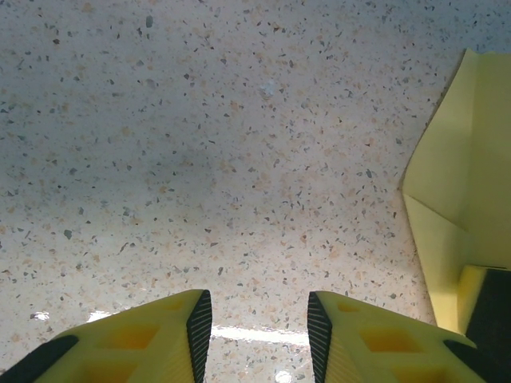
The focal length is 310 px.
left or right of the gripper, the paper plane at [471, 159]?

Right

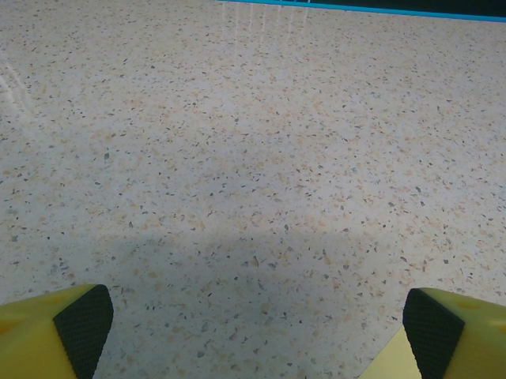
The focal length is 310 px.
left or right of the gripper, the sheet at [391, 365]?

Right

